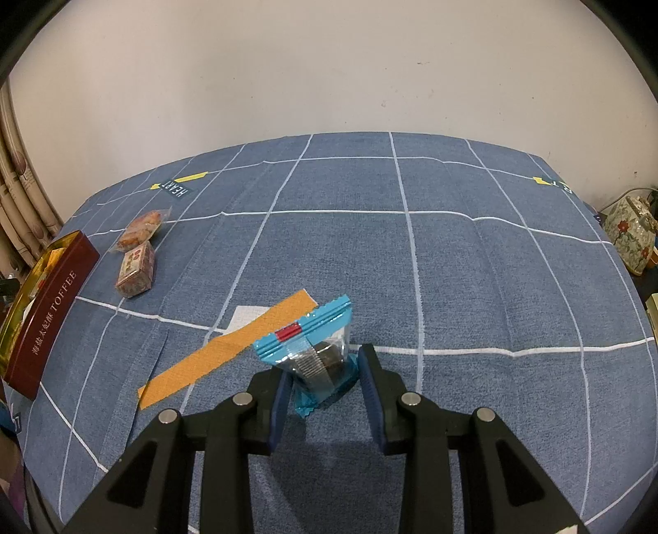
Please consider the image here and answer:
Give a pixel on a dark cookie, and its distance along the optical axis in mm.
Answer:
[317,362], 94 mm

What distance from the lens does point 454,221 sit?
189 mm

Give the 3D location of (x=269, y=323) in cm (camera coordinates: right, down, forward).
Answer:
(-3.3, 2.4, 15.0)

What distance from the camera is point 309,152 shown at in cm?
31.8

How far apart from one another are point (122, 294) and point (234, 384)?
15.1 cm

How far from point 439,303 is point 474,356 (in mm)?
39

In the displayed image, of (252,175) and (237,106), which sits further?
(237,106)

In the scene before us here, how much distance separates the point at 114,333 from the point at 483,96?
1.820 feet

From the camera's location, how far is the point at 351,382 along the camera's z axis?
0.12m

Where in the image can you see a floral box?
(631, 229)

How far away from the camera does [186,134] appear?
0.39 meters

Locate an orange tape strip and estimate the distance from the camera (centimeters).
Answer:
(228,355), 13.8 centimeters

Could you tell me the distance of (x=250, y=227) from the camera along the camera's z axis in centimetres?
21.8

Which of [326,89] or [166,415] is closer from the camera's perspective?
[166,415]

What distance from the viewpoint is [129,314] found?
17.1cm

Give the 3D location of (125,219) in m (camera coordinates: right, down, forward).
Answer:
(-0.319, -0.103, 0.304)

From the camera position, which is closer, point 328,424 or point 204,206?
point 328,424

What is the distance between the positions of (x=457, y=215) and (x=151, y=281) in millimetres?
277

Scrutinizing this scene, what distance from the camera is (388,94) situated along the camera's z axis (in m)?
0.30

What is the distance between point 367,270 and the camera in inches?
6.56
